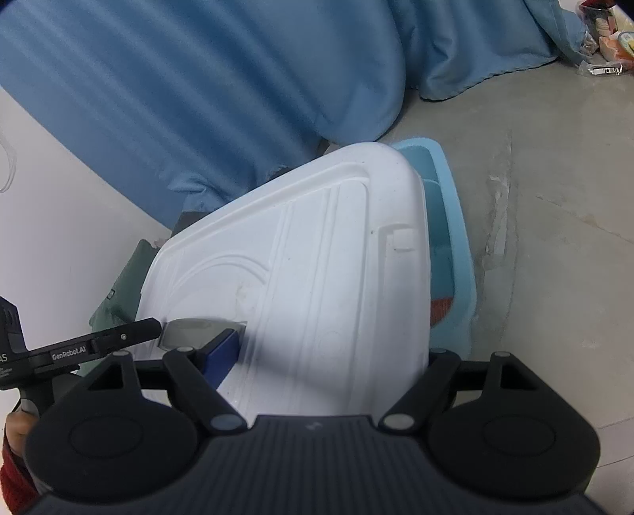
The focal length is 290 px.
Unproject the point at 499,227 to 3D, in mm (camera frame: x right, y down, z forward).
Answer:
(257, -57, 351)

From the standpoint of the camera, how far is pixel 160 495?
3.2 cm

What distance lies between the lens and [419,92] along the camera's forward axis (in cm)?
59.9

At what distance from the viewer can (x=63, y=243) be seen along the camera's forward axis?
1005mm

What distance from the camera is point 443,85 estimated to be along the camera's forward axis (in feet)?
1.79

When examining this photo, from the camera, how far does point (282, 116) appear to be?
29.60 inches

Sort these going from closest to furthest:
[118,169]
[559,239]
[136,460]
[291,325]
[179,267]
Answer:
[136,460]
[291,325]
[179,267]
[559,239]
[118,169]

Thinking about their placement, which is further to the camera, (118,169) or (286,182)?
(118,169)

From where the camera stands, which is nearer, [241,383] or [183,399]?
[183,399]

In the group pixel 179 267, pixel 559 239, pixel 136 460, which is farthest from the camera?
pixel 559 239

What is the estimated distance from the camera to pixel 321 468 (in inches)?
1.71

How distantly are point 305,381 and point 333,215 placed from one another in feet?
0.28

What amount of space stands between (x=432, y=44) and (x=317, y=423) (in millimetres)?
735

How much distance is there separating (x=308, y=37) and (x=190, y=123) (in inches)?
17.63

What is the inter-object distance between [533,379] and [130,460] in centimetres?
10.2

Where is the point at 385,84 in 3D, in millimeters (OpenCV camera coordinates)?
(155, -401, 544)

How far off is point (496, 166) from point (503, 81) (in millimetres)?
318

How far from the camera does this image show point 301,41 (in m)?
0.54

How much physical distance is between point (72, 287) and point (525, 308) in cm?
159.7

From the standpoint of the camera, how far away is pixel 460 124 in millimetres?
503

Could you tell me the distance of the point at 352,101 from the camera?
2.069ft

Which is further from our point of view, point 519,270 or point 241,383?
point 519,270

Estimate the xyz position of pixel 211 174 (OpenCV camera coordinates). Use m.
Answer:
(-0.327, -0.296, 0.861)
